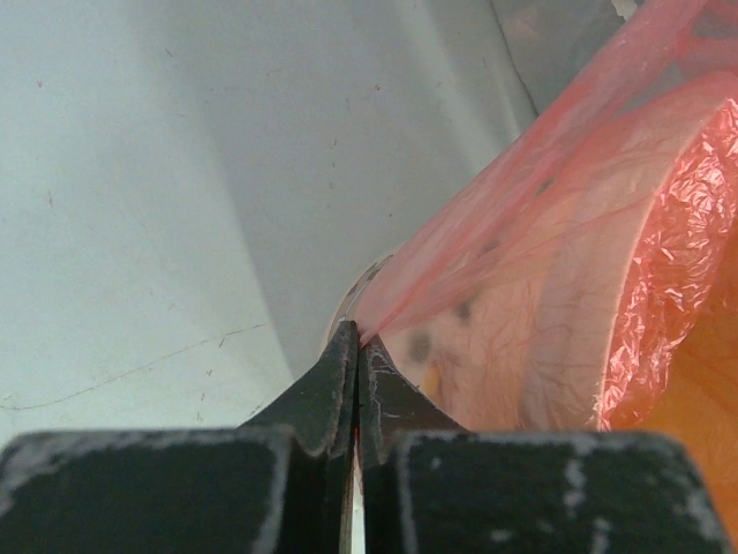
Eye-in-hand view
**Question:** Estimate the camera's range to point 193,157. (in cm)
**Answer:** Roughly 31.0 cm

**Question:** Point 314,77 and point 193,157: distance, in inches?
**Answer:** Roughly 4.1 in

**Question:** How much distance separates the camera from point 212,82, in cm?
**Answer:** Roughly 31.8 cm

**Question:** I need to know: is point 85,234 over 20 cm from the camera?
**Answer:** Yes

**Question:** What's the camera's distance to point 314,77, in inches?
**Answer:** Roughly 13.6 in

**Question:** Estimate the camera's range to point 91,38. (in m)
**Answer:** Roughly 0.292 m

